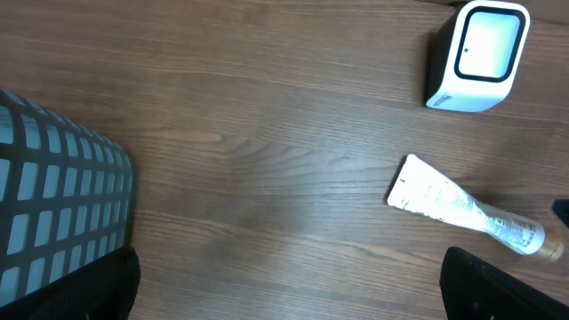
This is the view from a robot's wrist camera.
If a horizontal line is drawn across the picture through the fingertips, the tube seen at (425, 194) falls above it.
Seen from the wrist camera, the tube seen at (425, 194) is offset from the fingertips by 7.8 inches to the right.
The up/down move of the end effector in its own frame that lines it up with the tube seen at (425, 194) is 5.9 inches down.
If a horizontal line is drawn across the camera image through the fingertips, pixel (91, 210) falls above it.
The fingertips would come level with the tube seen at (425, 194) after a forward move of 10.9 inches.
